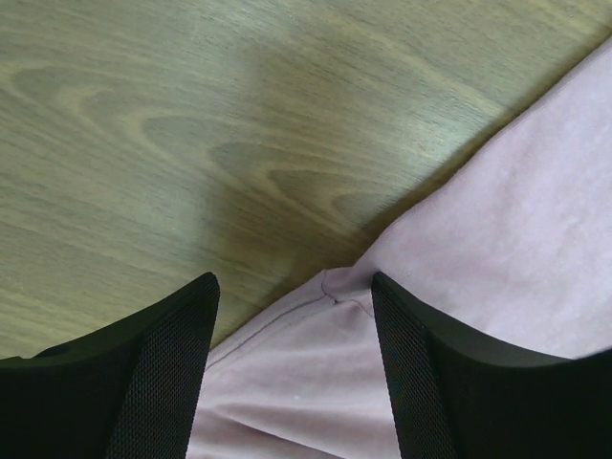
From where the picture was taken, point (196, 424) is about 19.1 centimeters away.
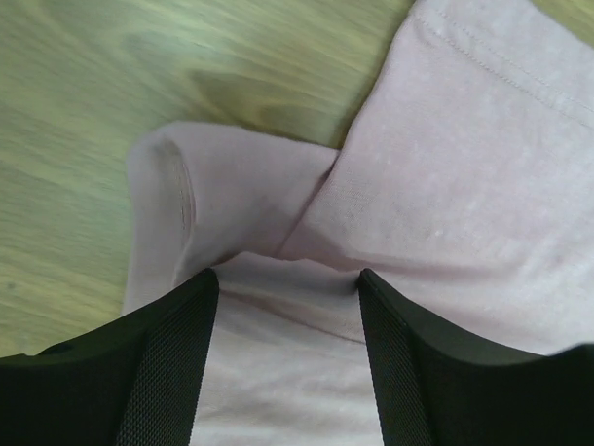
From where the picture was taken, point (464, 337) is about 8.0 centimeters away.
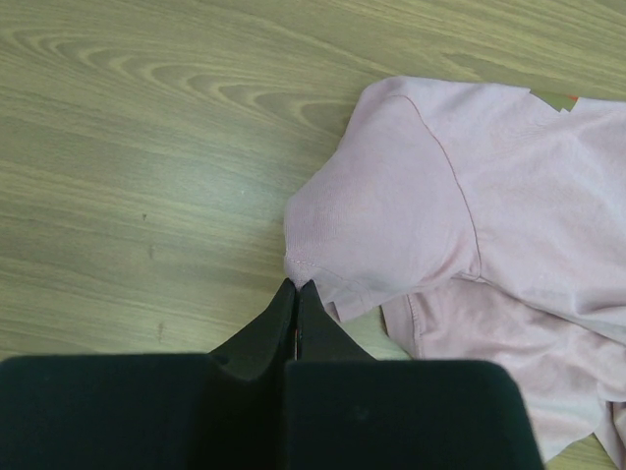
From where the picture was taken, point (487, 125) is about 30.4 centimeters away.
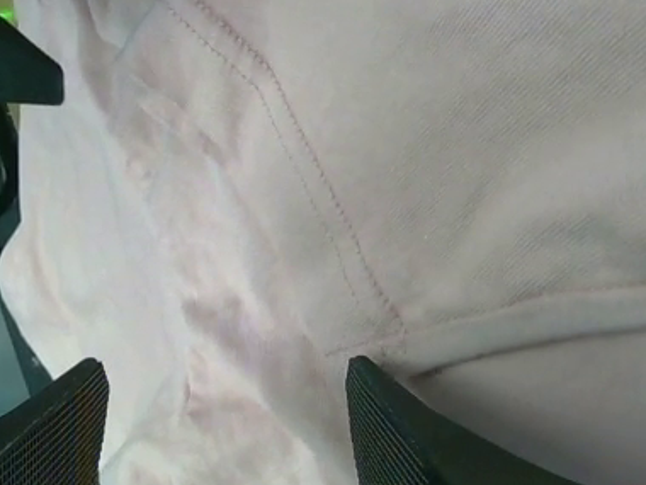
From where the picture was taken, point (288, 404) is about 19.0 centimeters away.
